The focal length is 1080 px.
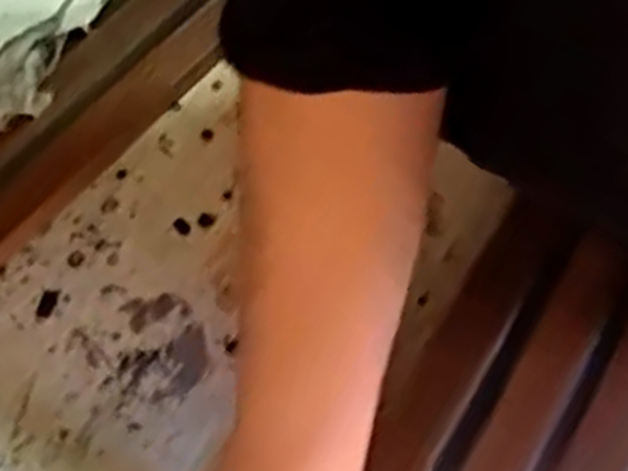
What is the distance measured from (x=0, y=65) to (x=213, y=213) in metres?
0.12

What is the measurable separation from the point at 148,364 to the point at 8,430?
63mm

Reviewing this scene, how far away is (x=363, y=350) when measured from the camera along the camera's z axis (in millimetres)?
369

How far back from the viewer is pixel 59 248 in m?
0.48

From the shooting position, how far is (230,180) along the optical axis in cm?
49.9

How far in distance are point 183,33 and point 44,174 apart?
0.10 m

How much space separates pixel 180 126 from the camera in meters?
0.52

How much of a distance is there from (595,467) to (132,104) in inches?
10.12

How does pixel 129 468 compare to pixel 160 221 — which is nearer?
pixel 129 468

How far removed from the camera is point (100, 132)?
1.636ft

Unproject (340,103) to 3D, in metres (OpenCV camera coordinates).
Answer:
(0.009, -0.043, 0.354)

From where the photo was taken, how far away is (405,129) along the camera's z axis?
0.36 metres

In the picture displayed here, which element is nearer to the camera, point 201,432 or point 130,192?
point 201,432

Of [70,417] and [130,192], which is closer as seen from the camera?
[70,417]

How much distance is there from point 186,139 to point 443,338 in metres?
0.15

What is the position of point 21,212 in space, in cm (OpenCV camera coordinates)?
(-13.0, -1.0, 47.4)

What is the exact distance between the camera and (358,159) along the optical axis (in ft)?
1.18

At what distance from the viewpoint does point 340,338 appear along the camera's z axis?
14.33 inches

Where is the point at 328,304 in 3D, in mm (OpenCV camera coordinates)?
(4, 22, 362)

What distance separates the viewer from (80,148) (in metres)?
0.49

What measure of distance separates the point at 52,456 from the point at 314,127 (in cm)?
18.3
